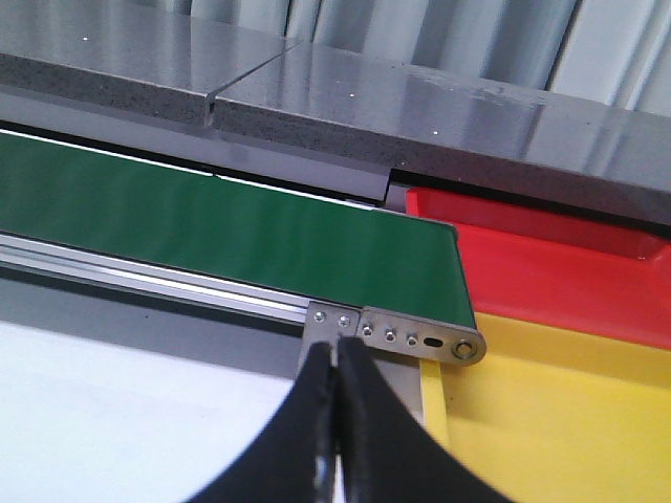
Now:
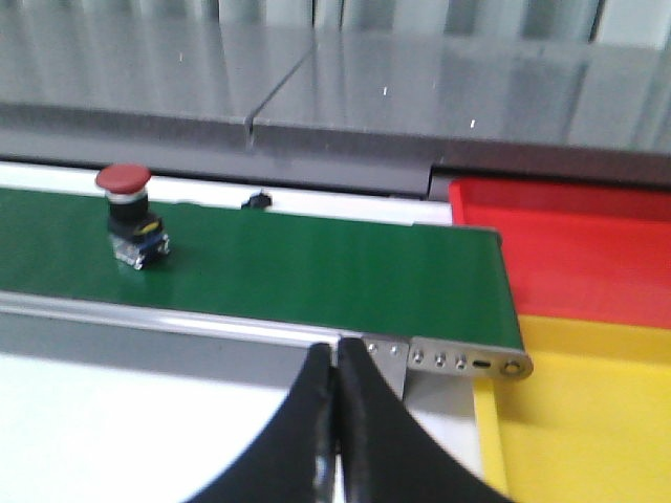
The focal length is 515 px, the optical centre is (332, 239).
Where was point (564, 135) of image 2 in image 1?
[522, 155]
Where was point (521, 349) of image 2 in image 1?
[474, 329]
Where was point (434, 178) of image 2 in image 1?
[392, 186]
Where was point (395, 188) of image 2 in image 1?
[353, 191]
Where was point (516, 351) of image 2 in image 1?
[469, 329]
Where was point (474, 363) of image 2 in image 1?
[425, 340]
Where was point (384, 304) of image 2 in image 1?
[336, 276]
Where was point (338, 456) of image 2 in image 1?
on the gripper
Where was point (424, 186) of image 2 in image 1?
[381, 192]
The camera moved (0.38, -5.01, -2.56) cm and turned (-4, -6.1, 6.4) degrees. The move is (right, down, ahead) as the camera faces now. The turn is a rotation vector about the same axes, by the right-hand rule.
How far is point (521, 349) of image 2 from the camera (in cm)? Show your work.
Match in image 1: (474, 329)
Lens distortion: small
With the camera's turn undone = (474, 329) rotated by (4, 6.1, -6.4) degrees = (541, 275)
Disparity in y = 275 - 349 = -74 px
Pixels from centre = 275 - 239 = 36 px
Depth = (focal length * move down - pixels from centre * move ahead) / disparity = (515 * (-5.01) - 36 * (-2.56)) / (-74) = (-2580.15 - (-92.16)) / (-74) = -2487.99 / (-74) = 33.6 cm
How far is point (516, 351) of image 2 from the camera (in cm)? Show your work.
Match in image 1: (469, 329)
Lens distortion: small
With the camera's turn undone = (469, 329) rotated by (4, 6.1, -6.4) degrees = (536, 276)
Disparity in y = 276 - 351 = -75 px
Pixels from centre = 276 - 239 = 37 px
Depth = (focal length * move down - pixels from centre * move ahead) / disparity = (515 * (-5.01) - 37 * (-2.56)) / (-75) = (-2580.15 - (-94.72)) / (-75) = -2485.43 / (-75) = 33.1 cm
